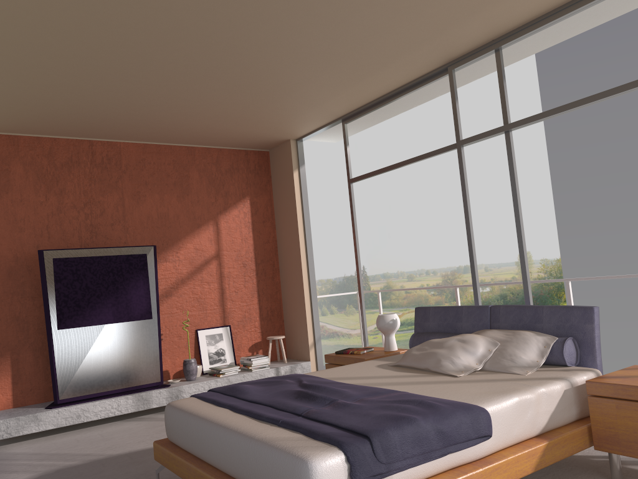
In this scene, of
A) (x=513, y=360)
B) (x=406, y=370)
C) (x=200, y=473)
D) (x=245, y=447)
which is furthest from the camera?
(x=406, y=370)

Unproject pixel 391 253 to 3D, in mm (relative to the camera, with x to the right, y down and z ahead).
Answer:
(3131, 605, 23835)

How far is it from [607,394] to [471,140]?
2564mm

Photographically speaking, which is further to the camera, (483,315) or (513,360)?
(483,315)

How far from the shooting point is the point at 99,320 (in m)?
5.81

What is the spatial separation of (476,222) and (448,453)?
21.9 metres

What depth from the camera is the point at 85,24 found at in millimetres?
3770

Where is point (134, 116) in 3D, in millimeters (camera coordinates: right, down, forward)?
(-1922, -1285, 5769)

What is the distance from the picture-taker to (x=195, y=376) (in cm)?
638

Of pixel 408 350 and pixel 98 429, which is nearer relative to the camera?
pixel 408 350

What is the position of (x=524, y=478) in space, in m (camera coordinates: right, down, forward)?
(1.21, 1.41, 3.26)

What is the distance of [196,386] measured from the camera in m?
6.17

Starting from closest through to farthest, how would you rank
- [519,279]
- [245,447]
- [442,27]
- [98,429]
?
1. [245,447]
2. [442,27]
3. [98,429]
4. [519,279]

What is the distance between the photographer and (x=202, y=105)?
5618mm

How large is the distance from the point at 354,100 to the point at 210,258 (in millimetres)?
2719

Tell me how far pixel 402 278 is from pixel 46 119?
19.4m

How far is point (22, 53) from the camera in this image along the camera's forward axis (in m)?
4.12

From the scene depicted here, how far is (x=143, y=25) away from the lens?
3.87 m

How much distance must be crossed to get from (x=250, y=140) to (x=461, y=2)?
3.70m

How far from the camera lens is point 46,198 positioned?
19.9 feet

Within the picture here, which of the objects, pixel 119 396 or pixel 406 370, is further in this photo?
pixel 119 396

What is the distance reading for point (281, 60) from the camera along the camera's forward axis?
15.4ft

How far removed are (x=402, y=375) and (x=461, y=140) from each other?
229cm
